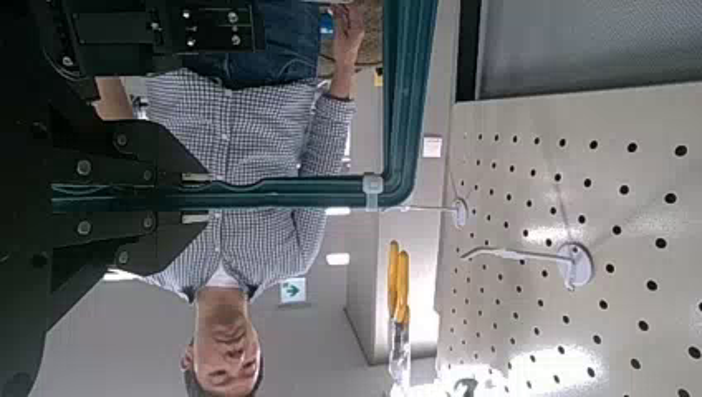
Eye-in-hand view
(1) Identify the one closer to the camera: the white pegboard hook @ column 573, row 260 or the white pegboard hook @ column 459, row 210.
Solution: white pegboard hook @ column 573, row 260
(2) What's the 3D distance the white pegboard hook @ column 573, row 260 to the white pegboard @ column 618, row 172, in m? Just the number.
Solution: 0.076
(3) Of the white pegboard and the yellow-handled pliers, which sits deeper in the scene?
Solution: yellow-handled pliers
